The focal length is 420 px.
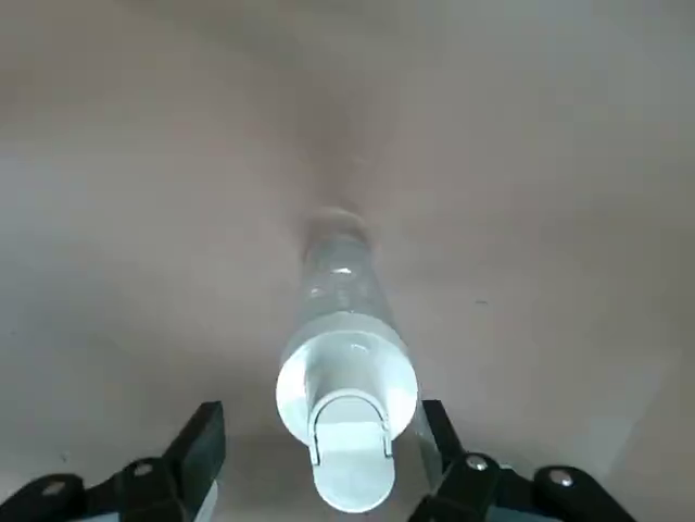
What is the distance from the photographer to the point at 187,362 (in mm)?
408

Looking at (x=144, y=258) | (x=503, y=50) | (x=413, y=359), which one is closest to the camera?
(x=503, y=50)

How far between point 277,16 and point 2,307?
359mm

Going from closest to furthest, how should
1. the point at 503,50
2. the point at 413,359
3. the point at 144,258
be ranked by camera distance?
the point at 503,50
the point at 144,258
the point at 413,359

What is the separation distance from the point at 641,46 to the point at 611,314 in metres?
0.24

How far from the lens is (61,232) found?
37.2 cm

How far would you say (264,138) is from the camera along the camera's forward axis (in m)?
0.36

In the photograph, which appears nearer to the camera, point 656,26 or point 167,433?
point 656,26

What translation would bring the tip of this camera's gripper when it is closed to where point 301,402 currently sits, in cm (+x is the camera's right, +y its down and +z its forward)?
(-1.1, 0.4, 2.0)

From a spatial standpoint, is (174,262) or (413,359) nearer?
(174,262)

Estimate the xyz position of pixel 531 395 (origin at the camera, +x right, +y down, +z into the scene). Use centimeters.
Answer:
(19.0, 13.8, 43.5)

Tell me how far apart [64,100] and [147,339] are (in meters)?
0.22

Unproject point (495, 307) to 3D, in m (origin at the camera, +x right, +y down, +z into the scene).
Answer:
(0.143, 0.043, 0.409)

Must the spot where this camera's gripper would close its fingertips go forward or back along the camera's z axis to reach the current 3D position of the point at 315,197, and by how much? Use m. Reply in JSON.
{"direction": "forward", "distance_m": 0.219}

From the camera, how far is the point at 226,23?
1.106 feet

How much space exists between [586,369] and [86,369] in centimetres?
50.1

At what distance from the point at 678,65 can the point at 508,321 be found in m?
0.27

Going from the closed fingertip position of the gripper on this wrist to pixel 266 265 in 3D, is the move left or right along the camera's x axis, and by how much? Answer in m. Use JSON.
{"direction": "left", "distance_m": 0.067}

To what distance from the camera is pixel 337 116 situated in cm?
35.9

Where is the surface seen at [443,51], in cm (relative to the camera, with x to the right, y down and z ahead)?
(7.9, -17.7, 35.0)

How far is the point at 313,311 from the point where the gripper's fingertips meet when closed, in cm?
5.5

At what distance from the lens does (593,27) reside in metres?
0.35

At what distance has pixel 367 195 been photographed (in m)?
0.38

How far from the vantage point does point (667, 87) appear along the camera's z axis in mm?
366

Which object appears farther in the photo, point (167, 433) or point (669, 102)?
point (167, 433)

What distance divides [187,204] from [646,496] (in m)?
0.58

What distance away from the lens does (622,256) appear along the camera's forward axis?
40.2cm
